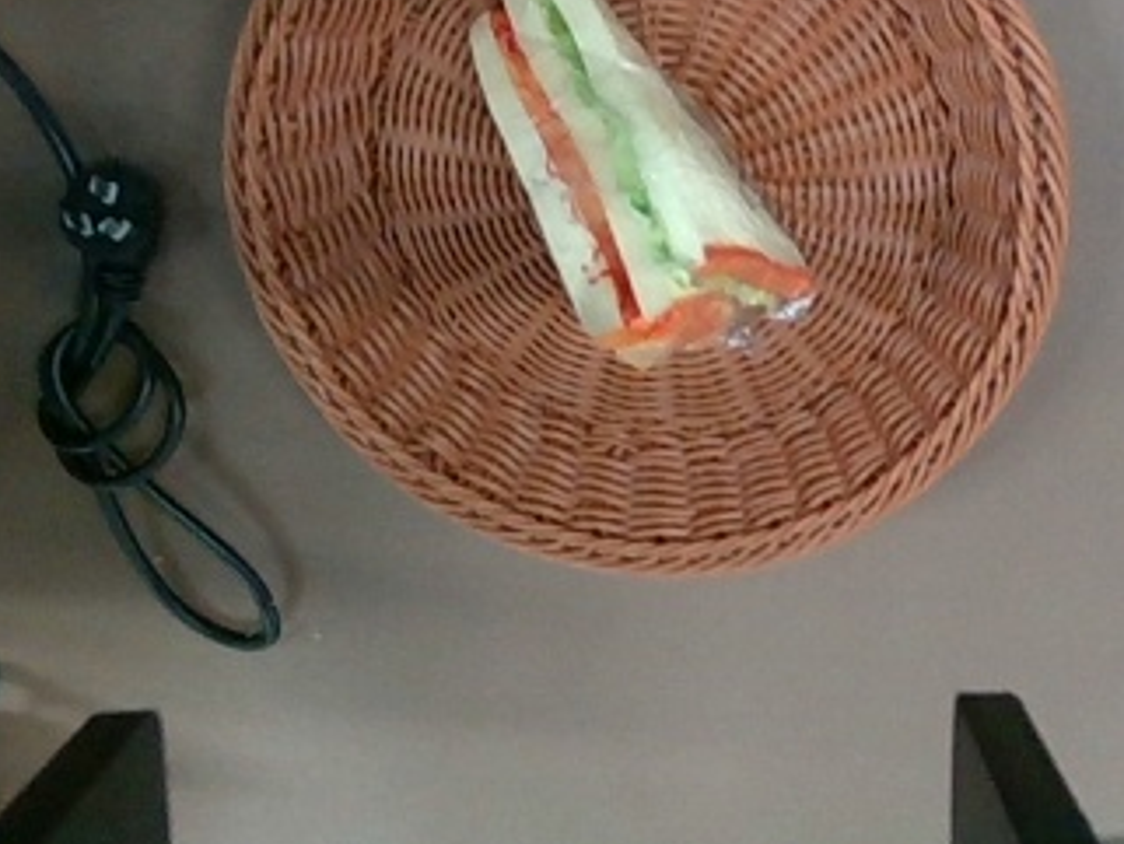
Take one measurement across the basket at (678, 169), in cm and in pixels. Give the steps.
Physical span ≈ 29.1 cm
Edge pixels: (229, 169), (1066, 169)
Span in pixels = 1066 - 229 = 837 px
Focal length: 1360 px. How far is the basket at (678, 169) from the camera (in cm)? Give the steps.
Depth = focal length * physical span / span in pixels = 1360 * 29.1 / 837 = 47.3 cm
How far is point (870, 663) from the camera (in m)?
0.592
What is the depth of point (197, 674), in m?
0.623
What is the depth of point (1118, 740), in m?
0.596
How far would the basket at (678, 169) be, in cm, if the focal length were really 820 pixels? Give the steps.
Depth = focal length * physical span / span in pixels = 820 * 29.1 / 837 = 28.5 cm
